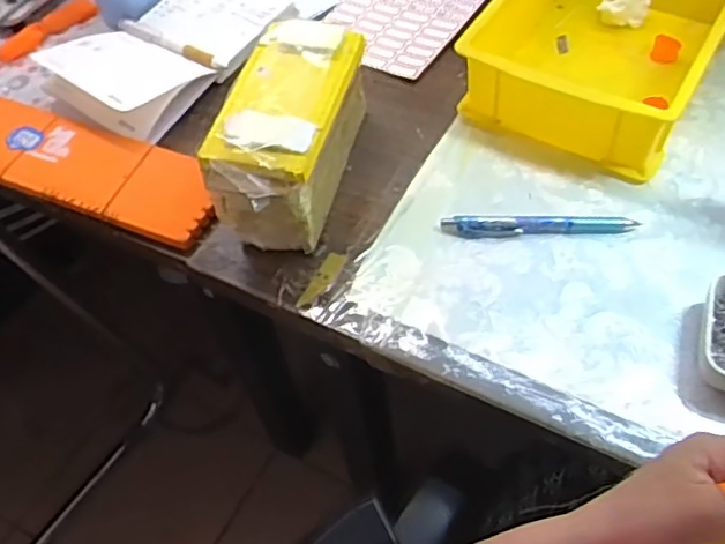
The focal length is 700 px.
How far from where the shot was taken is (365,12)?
0.694 metres

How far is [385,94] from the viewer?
619 mm

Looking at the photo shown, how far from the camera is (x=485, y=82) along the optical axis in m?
0.554

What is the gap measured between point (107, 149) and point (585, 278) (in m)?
0.411

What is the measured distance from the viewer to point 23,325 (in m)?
1.200

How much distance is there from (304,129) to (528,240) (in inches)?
7.22

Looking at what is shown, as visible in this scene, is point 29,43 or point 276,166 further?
point 29,43

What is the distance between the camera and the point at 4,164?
0.612m

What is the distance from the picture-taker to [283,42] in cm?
54.0

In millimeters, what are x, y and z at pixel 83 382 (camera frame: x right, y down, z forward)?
(-472, 188, 1192)

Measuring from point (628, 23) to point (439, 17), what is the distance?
174 millimetres

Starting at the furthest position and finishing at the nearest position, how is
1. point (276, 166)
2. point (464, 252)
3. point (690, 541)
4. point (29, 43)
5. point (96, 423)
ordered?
point (96, 423), point (29, 43), point (464, 252), point (276, 166), point (690, 541)

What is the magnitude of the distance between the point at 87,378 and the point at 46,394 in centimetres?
7.1

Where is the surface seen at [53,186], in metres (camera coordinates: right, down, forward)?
(-0.260, -0.072, 0.595)

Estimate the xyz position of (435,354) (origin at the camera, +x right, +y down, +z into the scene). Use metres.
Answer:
(0.049, 0.055, 0.466)

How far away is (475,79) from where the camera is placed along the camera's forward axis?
1.840 ft

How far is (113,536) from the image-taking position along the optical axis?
1058 millimetres

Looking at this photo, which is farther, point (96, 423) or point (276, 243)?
point (96, 423)

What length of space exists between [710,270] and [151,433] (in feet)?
3.043

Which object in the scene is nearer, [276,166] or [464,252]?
[276,166]

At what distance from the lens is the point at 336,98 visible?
50.5 cm

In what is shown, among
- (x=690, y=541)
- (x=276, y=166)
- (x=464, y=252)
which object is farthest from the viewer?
(x=464, y=252)

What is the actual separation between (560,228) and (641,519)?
25.4 cm
